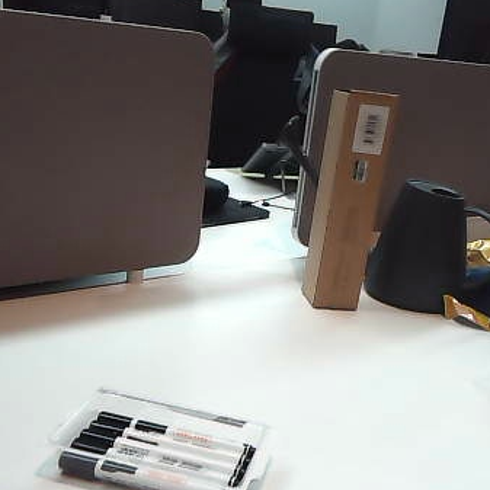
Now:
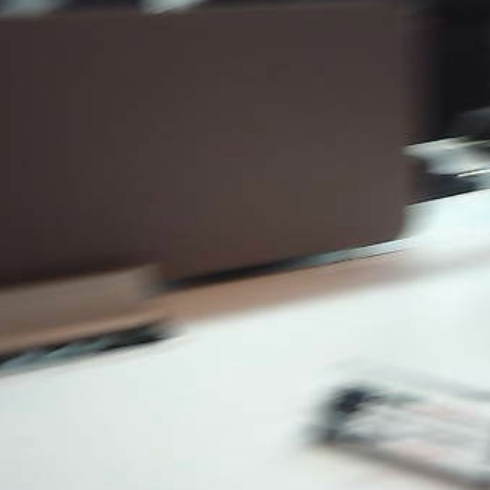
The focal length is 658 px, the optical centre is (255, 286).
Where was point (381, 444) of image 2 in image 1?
[123, 473]
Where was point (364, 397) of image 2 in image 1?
[108, 427]
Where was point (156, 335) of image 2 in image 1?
out of view
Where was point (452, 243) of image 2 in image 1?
[225, 270]
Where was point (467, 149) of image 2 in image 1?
[252, 178]
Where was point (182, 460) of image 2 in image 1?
out of view
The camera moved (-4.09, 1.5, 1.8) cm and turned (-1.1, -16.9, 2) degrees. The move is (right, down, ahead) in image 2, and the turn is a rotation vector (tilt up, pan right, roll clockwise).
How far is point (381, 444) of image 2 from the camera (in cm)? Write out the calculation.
Match in image 1: (123, 473)
Lens distortion: small
With the camera's turn undone = (123, 473) rotated by (1.1, 16.9, -2) degrees = (325, 458)
Disparity in x = 325 − 381 = -56 px
Pixels from centre = 325 − 255 = 70 px
Depth = (focal length × move right − pixels from centre × move ahead) ÷ disparity = (658 × (-4.09) − 70 × 1.8) ÷ (-56) = (-2691.22 − 126) ÷ (-56) = -2817.22 ÷ (-56) = 50.3 cm
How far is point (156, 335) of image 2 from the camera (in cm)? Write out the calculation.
Match in image 1: out of view, so can't triangulate
Depth by eye ≈ 72.7 cm
